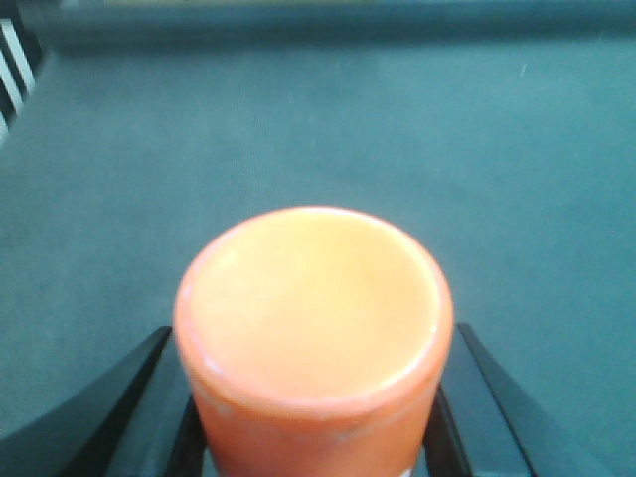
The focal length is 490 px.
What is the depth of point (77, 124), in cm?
69.4
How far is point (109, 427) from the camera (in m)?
0.079
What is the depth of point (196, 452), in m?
0.095
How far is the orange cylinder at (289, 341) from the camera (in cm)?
8.3
